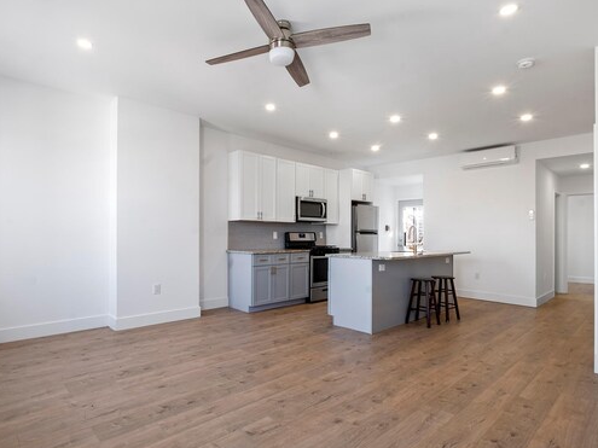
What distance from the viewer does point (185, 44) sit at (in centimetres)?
291

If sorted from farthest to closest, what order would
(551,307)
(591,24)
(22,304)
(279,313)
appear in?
1. (551,307)
2. (279,313)
3. (22,304)
4. (591,24)

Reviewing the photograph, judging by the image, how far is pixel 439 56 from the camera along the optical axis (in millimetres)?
3259

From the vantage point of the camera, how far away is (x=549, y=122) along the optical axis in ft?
16.9

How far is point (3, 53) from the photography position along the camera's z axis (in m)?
2.96

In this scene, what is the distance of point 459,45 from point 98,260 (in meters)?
4.23

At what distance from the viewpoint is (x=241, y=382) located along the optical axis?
8.76 feet

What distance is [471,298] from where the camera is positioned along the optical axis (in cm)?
660

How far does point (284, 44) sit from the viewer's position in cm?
248

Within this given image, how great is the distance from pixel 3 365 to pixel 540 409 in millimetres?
4076

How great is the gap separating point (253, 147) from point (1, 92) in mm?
3338

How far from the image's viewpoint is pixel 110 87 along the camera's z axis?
12.2 ft

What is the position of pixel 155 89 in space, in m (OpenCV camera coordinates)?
(-1.58, -1.46, 3.83)

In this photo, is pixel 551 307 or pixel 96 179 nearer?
pixel 96 179

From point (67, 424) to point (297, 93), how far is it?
11.8 ft

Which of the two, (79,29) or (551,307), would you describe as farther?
(551,307)

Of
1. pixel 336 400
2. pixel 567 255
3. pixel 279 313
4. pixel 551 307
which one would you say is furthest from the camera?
pixel 567 255

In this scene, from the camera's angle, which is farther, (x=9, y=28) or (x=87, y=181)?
(x=87, y=181)

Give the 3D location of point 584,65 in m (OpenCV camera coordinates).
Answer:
(2.54, -1.42, 3.54)

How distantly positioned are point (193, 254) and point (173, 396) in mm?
2479

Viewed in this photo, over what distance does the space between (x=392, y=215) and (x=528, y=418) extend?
7.40 meters

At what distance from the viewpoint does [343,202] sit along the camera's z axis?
704cm

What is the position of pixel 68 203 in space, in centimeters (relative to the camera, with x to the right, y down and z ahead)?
(-261, -23, 382)
